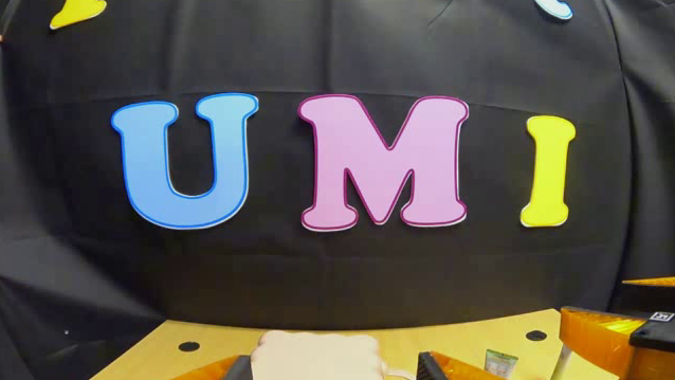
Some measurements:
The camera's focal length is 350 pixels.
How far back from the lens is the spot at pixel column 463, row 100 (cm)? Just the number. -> 72.3
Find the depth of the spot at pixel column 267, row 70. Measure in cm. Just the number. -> 67.7
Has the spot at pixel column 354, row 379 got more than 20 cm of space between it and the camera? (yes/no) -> yes
